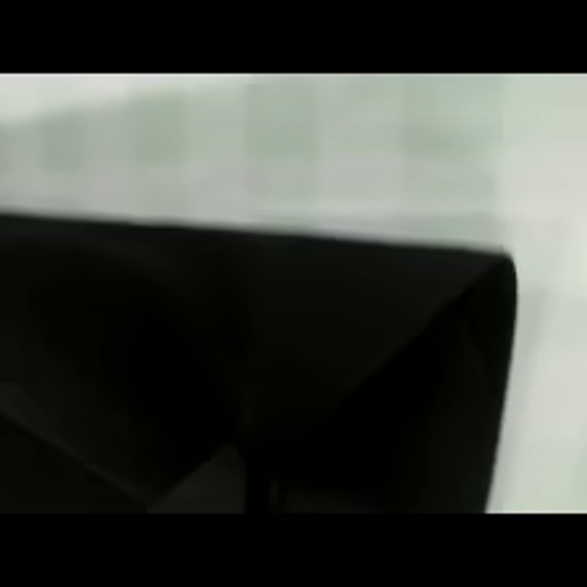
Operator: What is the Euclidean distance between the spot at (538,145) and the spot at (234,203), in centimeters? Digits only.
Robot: 14.0
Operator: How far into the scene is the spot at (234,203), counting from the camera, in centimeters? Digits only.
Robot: 30.0
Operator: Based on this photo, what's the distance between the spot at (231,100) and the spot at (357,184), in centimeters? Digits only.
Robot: 7.7
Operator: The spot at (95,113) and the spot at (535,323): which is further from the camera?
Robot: spot at (95,113)
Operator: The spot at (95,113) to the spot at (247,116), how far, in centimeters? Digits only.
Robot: 10.7
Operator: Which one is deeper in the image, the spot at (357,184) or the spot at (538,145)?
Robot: spot at (357,184)
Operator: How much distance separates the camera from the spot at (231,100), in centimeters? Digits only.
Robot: 28.6
